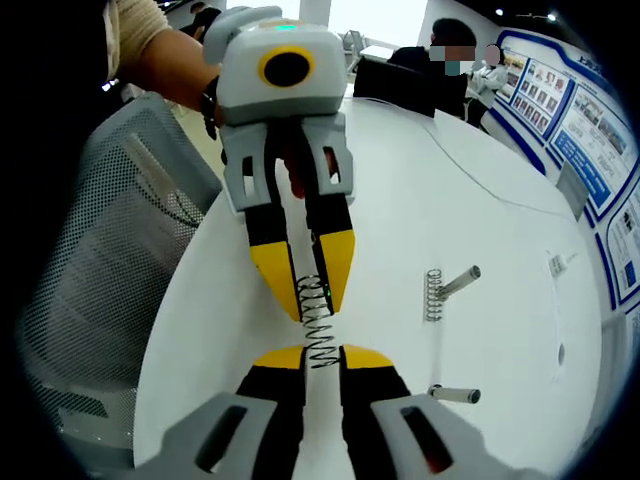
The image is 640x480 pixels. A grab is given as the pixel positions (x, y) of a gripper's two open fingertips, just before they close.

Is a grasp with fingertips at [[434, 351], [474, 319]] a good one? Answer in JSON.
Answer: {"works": false, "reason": "misses"}

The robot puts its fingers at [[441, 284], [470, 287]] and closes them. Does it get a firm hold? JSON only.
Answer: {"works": true}

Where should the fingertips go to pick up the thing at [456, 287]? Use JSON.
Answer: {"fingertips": [[449, 262], [462, 309]]}

